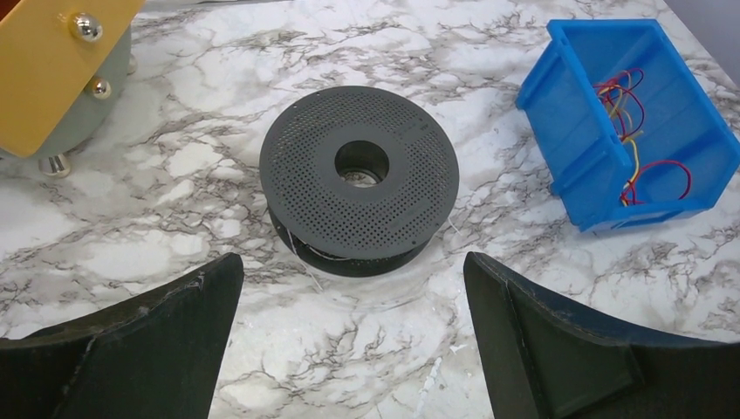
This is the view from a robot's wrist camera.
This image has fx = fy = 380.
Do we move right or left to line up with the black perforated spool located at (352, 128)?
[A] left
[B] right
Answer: A
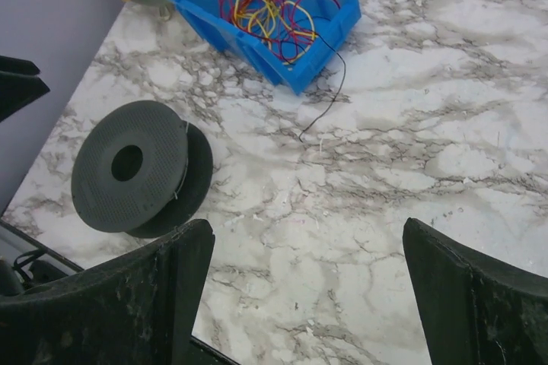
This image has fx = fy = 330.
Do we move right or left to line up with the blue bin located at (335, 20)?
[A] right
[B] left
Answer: A
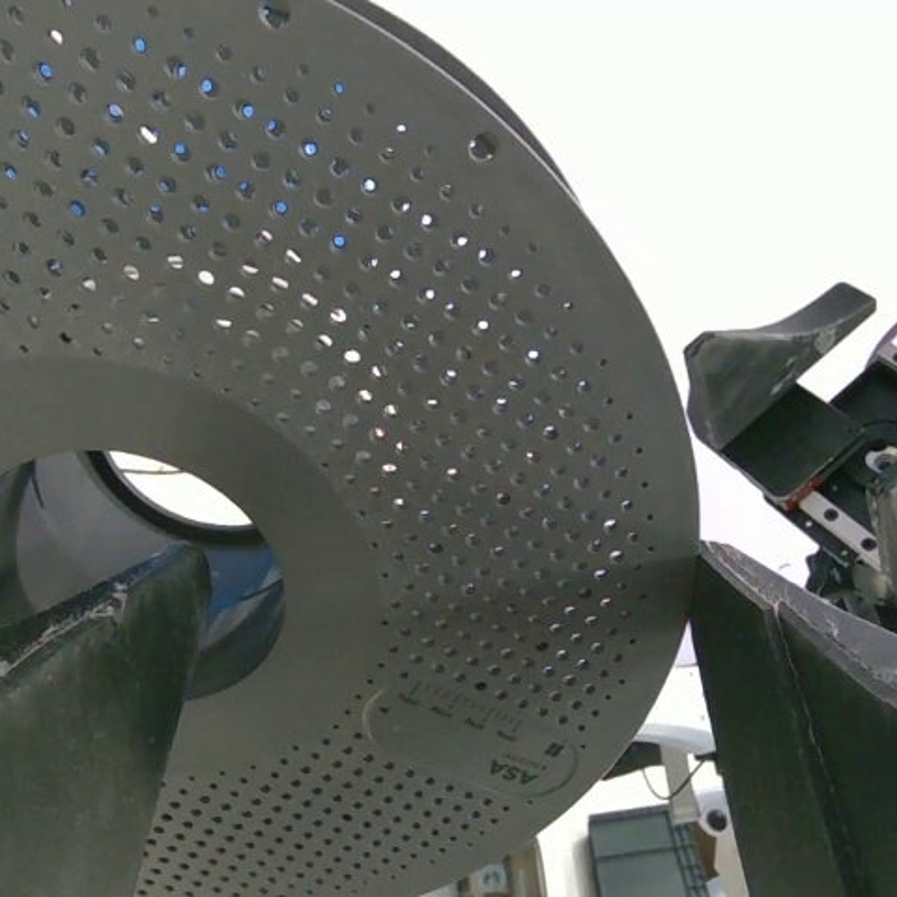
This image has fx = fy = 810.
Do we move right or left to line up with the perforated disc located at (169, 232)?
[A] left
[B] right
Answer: A
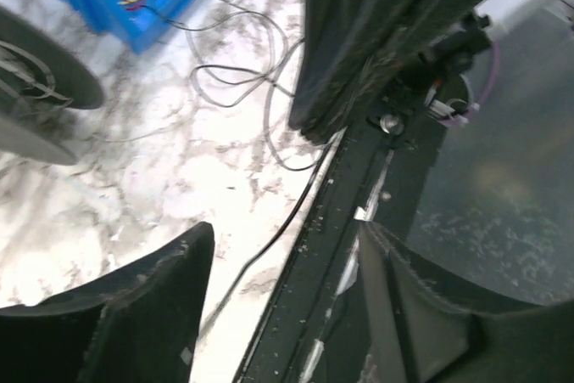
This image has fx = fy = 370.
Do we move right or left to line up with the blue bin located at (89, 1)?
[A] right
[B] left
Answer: B
